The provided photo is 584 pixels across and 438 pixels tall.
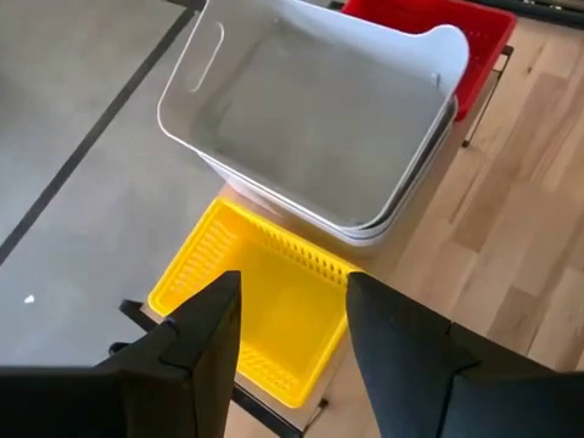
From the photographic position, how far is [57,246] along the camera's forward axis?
1617 millimetres

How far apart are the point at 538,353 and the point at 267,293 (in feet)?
1.044

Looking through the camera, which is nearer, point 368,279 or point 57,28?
point 368,279

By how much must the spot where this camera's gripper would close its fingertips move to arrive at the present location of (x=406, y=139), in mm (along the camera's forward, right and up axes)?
(232, 94, 88)

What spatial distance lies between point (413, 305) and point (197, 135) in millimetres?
301

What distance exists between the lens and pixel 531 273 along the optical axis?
0.486 metres

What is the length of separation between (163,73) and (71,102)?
20.21 inches

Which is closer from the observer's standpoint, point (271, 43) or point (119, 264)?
point (271, 43)

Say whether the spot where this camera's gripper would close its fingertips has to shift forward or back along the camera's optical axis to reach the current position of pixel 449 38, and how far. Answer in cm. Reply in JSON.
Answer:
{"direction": "forward", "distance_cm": 15.4}

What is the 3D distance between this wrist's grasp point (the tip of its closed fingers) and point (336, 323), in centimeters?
25.7

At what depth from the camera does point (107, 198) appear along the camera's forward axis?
1.662 meters

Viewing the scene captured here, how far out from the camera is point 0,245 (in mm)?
1676

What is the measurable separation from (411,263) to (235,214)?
259 mm

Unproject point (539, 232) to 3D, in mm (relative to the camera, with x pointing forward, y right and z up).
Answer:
(502, 304, -17)

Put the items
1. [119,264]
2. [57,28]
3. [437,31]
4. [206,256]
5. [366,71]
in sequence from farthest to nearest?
[57,28]
[119,264]
[206,256]
[366,71]
[437,31]

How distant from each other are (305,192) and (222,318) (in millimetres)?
291

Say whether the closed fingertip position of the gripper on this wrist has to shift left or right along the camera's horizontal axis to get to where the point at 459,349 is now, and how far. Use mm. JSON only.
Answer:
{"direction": "right", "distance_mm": 25}

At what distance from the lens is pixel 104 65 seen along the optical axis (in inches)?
77.92

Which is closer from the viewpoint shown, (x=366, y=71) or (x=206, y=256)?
(x=366, y=71)

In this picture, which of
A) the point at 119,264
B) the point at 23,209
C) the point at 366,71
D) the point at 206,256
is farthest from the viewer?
the point at 23,209

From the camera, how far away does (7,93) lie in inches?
80.44

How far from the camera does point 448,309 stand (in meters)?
0.487

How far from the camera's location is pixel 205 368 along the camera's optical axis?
0.062 meters

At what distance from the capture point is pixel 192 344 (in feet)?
0.210

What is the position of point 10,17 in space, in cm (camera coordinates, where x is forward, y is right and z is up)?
(228.9, -172.7, 123.6)

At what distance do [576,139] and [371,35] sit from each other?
1.274 feet

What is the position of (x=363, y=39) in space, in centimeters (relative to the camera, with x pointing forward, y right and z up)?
(31.8, 5.6, 14.3)
